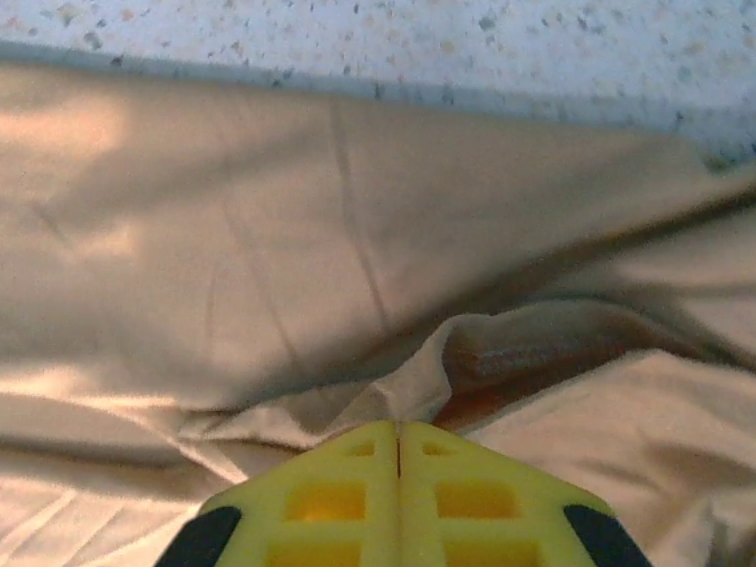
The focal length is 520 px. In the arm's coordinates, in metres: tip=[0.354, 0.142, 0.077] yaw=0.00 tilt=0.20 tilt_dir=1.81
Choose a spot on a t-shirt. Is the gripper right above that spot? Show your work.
T-shirt: pixel (232, 238)
Going straight down, the gripper lands at: (409, 324)
Error right in the picture: about -0.050 m
Error up in the picture: about 0.025 m
Picture right, in the arm's axes = (cos(yaw), sin(yaw)) = (cos(0.00), sin(0.00)) = (1.000, 0.000)
Picture up, in the arm's axes = (-sin(yaw), cos(yaw)) = (0.000, 1.000)
Move = error right * picture right + error up * picture up = -0.050 * (1.000, 0.000) + 0.025 * (0.000, 1.000) = (-0.050, 0.025) m
Goal = tip + move = (0.354, 0.142) + (-0.050, 0.025) = (0.304, 0.167) m
Length of the move = sqrt((-0.050)^2 + 0.025^2) = 0.056 m
Lined up (within 0.02 m)? 0.056 >= 0.02, so no
